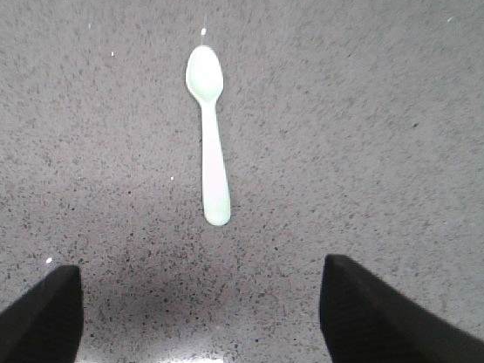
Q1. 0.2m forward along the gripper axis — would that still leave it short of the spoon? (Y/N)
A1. Y.

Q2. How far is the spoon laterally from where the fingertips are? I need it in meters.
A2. 0.008m to the right.

